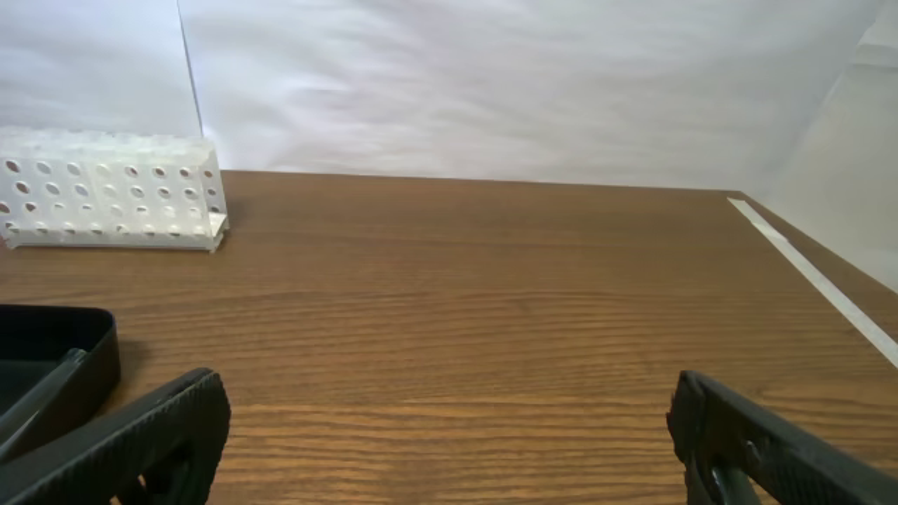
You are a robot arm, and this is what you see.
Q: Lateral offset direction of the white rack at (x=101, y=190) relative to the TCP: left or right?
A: Left.
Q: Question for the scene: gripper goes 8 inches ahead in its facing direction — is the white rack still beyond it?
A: Yes.
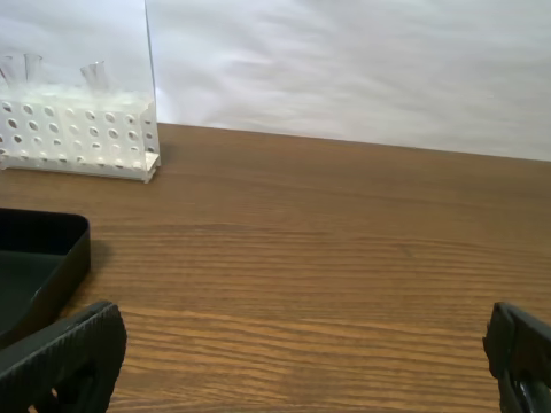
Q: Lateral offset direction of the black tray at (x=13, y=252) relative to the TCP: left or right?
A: Left.
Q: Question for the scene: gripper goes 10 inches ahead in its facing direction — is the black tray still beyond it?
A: No.
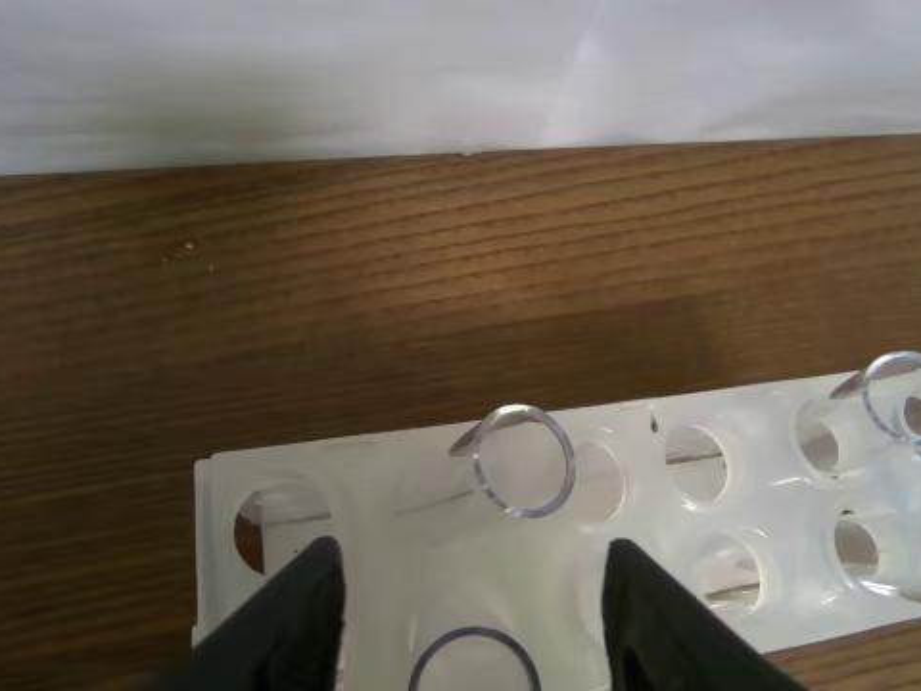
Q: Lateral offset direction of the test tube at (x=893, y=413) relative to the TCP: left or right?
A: Right.
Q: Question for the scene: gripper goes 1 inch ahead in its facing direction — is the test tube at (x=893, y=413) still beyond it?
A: Yes.
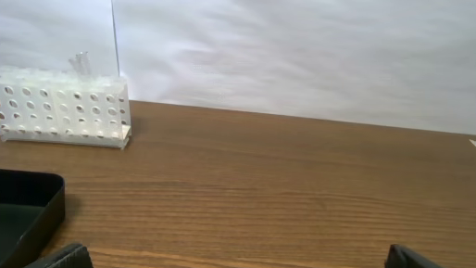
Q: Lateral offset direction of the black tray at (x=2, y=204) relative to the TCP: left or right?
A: Left.
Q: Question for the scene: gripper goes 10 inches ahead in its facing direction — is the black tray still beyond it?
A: No.
